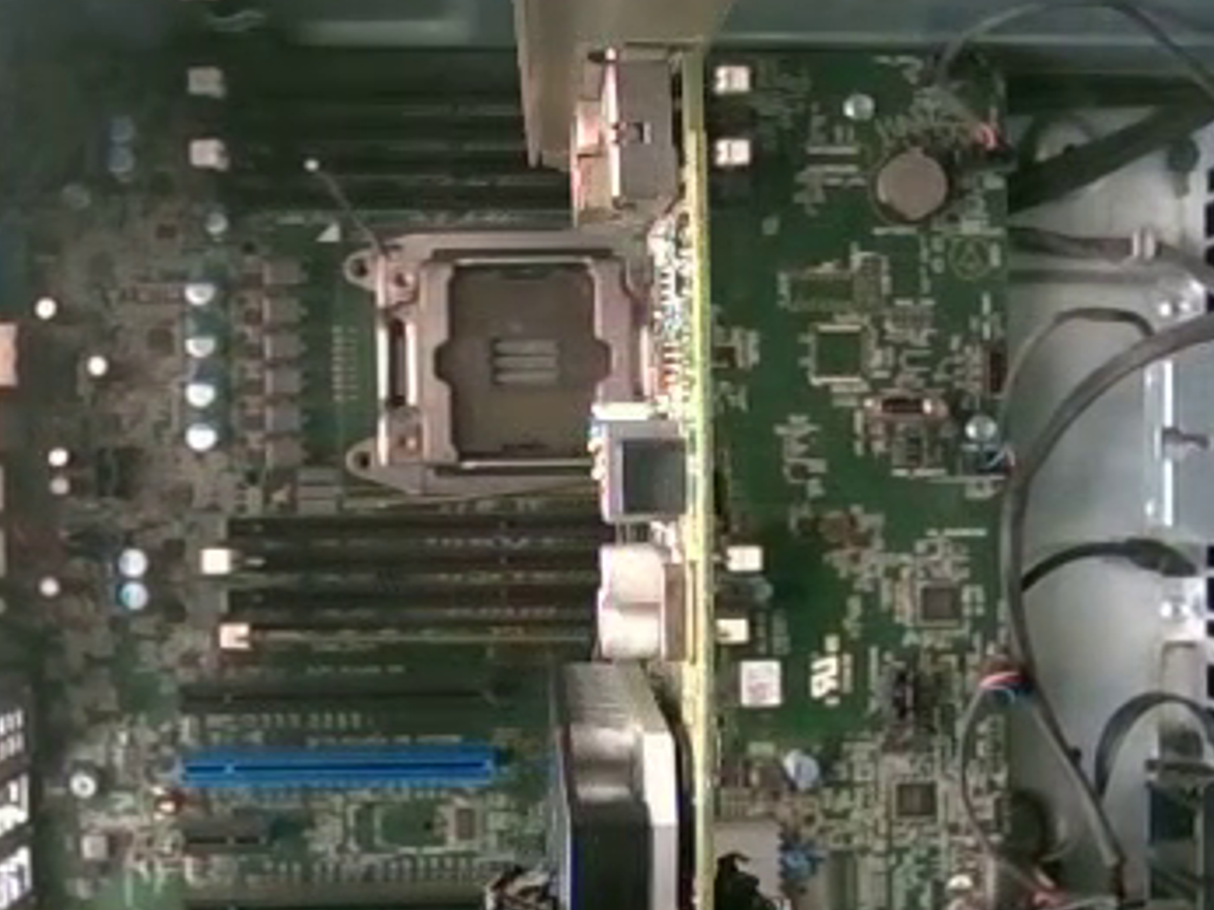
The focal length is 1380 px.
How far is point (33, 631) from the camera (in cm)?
39.6
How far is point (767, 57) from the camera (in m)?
0.401
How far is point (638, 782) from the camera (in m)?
0.138
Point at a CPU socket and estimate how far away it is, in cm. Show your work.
Location: (505, 323)
Endpoints: (495, 232), (495, 488)
Size in the image = 488 − 232 = 256 px
Actual size ≈ 7.4 cm
Depth = focal length × actual size ÷ size in the image = 1380 × 7.4 ÷ 256 = 39.9 cm
